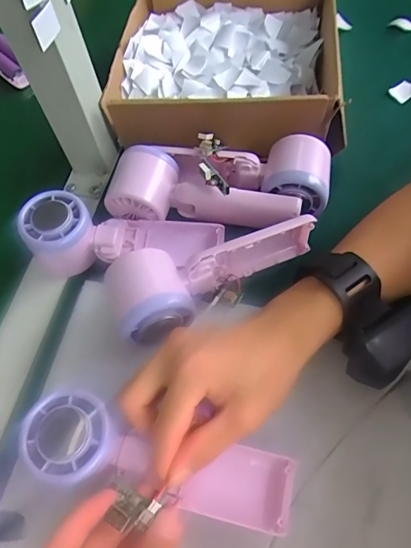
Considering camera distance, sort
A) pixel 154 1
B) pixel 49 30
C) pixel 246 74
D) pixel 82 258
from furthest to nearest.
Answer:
pixel 154 1 → pixel 246 74 → pixel 82 258 → pixel 49 30

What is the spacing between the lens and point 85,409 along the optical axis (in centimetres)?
26.5

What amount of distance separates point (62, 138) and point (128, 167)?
87mm

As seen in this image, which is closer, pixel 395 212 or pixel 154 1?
pixel 395 212

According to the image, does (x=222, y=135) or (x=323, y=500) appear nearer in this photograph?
(x=323, y=500)

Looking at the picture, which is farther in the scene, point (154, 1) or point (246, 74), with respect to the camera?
point (154, 1)

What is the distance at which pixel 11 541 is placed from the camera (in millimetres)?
279

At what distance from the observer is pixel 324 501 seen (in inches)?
10.70

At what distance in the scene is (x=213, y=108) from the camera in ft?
1.216

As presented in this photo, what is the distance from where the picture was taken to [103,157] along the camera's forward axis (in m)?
0.416

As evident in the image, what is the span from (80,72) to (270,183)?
0.181m

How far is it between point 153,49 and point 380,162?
10.19 inches

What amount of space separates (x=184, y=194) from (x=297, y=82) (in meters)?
0.174

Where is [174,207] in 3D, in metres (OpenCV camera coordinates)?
(-0.027, -0.059, 0.379)

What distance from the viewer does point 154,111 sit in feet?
1.244

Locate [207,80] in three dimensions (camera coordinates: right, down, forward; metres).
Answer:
(0.002, -0.191, 0.425)

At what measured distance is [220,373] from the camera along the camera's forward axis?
249 mm

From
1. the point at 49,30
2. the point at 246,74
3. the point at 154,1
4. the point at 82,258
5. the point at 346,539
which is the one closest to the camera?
the point at 346,539

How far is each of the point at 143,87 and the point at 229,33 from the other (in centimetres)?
11.7

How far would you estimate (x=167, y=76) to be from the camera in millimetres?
439

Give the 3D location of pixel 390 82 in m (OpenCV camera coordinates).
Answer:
(0.284, -0.295, 0.660)

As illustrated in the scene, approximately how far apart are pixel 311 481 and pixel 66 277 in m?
0.252

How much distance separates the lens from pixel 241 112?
37.4cm
